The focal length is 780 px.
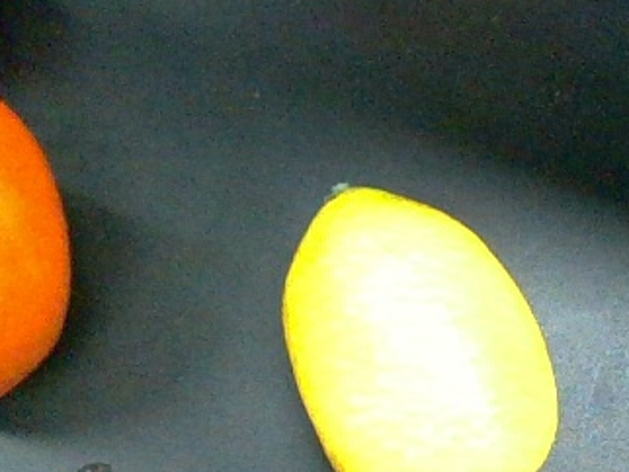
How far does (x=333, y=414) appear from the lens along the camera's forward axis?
16.2 cm

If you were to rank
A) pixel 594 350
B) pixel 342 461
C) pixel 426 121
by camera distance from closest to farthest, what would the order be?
pixel 342 461
pixel 594 350
pixel 426 121

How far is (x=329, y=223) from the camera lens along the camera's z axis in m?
0.179

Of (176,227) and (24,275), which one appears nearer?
(24,275)

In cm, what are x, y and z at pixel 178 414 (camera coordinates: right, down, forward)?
(-3.7, 4.9, 21.1)

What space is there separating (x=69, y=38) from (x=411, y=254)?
152mm

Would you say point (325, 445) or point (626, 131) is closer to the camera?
point (325, 445)

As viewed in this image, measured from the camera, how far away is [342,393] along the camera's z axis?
161 millimetres

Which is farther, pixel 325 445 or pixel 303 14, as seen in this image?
pixel 303 14

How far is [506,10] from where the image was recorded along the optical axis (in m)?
0.241

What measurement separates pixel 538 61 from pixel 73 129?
0.468ft

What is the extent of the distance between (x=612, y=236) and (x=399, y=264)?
0.252ft

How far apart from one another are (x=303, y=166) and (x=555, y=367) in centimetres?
9.2

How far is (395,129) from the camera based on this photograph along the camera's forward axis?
9.14 inches

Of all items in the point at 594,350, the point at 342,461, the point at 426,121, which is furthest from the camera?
the point at 426,121

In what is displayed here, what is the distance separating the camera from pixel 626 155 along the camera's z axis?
21.8cm

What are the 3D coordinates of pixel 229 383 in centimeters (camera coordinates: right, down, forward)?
(-2.3, 4.1, 21.2)

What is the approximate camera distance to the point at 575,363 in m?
0.199

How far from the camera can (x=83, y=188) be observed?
242mm

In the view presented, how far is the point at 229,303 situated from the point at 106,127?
2.79 inches

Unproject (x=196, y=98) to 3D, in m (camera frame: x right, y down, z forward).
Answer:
(-0.036, -0.042, 0.247)

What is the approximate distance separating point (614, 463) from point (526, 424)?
0.154 ft

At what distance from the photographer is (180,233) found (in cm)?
23.1
